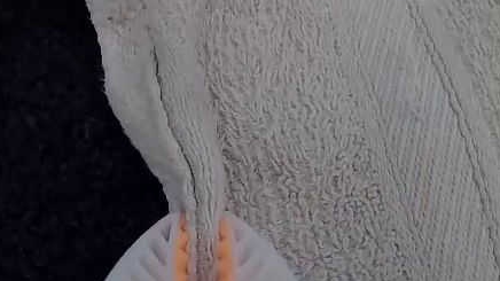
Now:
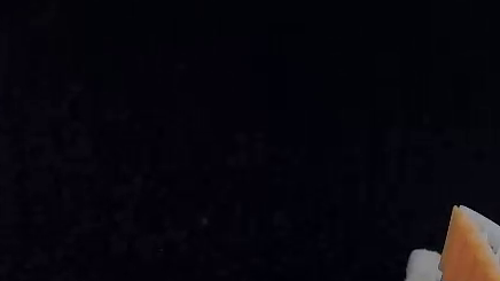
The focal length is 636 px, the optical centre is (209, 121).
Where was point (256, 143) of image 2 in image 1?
out of view
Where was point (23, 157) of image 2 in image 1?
out of view
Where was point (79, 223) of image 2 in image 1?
out of view
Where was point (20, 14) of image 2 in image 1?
out of view
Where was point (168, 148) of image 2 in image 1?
out of view
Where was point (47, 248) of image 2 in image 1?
out of view
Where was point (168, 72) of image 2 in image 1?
out of view
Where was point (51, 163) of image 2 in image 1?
out of view
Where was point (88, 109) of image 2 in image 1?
out of view
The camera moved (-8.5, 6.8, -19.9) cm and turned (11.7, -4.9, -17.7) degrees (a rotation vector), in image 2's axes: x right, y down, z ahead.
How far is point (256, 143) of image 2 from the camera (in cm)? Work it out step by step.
In image 1: out of view, so can't triangulate
Depth by eye ≈ 27.3 cm
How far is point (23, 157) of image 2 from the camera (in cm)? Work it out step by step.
In image 1: out of view, so can't triangulate
Depth by eye ≈ 25.0 cm
